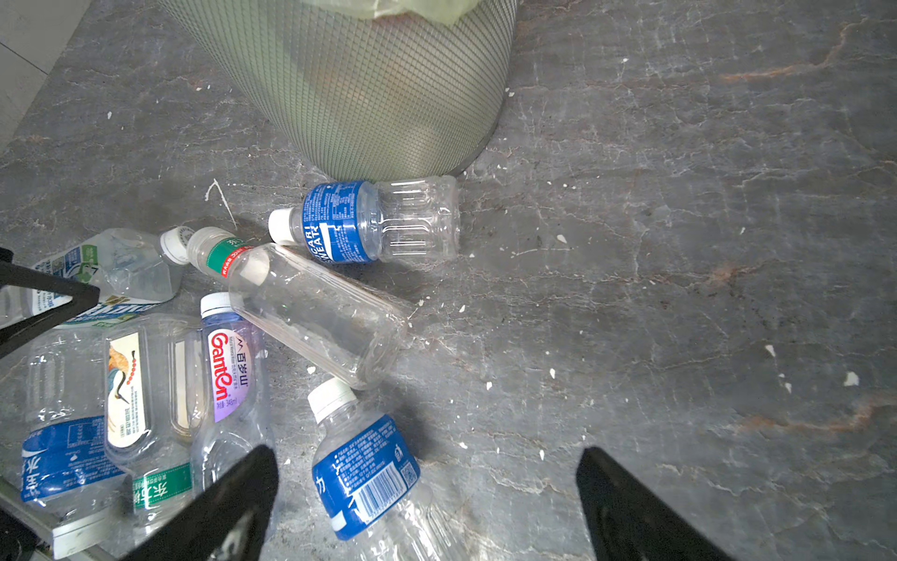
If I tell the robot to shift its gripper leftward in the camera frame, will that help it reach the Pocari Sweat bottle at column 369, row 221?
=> yes
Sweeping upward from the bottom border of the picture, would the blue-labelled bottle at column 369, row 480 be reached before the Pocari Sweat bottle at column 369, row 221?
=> yes
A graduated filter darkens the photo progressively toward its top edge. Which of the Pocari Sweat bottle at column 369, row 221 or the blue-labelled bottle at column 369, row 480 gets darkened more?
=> the Pocari Sweat bottle
